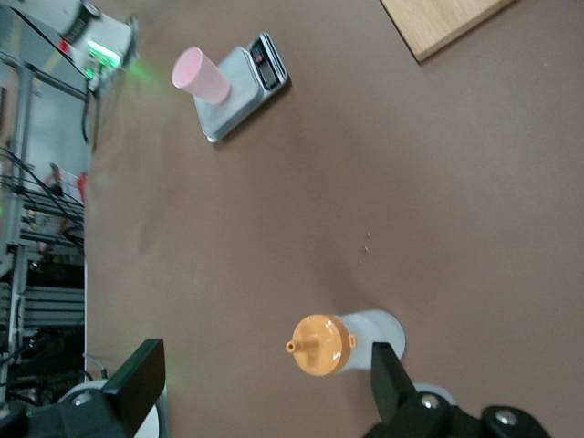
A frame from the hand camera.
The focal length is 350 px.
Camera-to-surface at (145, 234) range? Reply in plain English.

That's 777 mm.

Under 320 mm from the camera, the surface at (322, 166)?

No

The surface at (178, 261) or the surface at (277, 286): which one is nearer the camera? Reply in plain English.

The surface at (277, 286) is the nearer one.

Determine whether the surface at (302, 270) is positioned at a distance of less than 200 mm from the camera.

No

